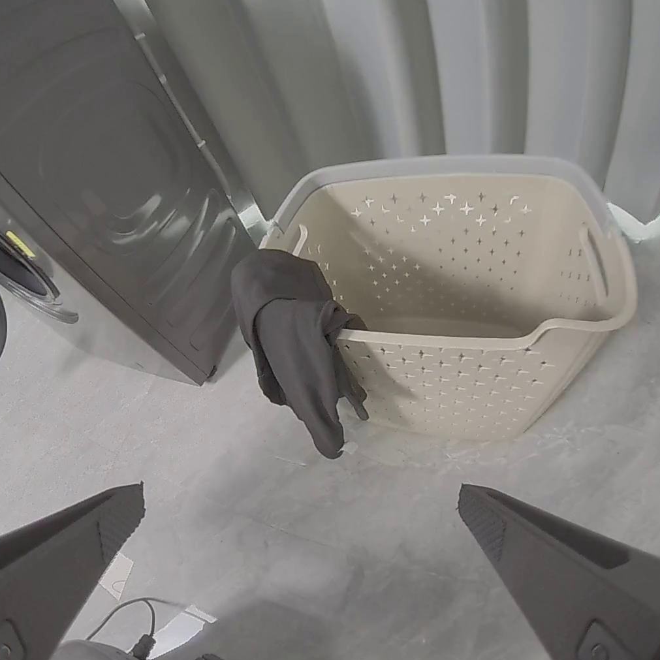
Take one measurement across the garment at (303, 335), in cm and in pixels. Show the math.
Real span ~ 25.5 cm
Edges: (275, 250), (341, 446)
Span in pixels = sqrt((341 - 275)**2 + (446 - 250)**2) = 207 px
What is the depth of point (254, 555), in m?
0.509
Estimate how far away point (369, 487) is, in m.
0.518
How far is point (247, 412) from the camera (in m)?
0.688
